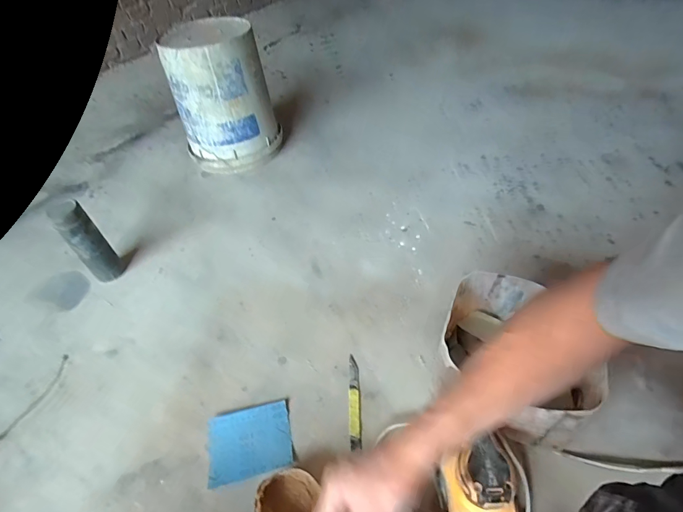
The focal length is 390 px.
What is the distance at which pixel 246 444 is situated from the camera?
0.65 m

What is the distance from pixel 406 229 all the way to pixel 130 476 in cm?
75.0

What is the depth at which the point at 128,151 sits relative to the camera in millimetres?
1366

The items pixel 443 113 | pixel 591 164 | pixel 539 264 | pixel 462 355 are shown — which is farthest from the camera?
pixel 443 113

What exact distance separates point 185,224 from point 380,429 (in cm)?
73.2

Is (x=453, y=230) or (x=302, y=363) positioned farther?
(x=453, y=230)

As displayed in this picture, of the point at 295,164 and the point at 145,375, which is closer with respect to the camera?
the point at 145,375

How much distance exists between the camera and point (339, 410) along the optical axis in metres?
0.68

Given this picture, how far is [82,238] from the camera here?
2.762 feet

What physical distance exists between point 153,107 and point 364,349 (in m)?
1.55

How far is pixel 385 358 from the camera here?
0.74 metres

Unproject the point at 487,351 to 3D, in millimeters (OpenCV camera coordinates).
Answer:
(138, 90, 365)

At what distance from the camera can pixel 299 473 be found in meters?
0.60

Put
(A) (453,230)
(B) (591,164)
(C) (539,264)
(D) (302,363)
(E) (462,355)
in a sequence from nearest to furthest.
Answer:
(E) (462,355) → (D) (302,363) → (C) (539,264) → (A) (453,230) → (B) (591,164)

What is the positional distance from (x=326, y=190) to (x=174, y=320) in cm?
54.9

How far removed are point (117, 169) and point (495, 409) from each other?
1.36 meters

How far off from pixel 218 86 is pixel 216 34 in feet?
0.49

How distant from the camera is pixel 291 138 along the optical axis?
1.31 meters

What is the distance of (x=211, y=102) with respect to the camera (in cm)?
106.0

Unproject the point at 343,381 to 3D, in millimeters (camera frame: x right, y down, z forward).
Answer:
(3, 234, 719)

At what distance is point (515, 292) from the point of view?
0.64m

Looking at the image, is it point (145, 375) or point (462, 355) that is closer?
point (462, 355)

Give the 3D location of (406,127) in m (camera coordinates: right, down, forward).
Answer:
(0.216, -0.428, 1.289)
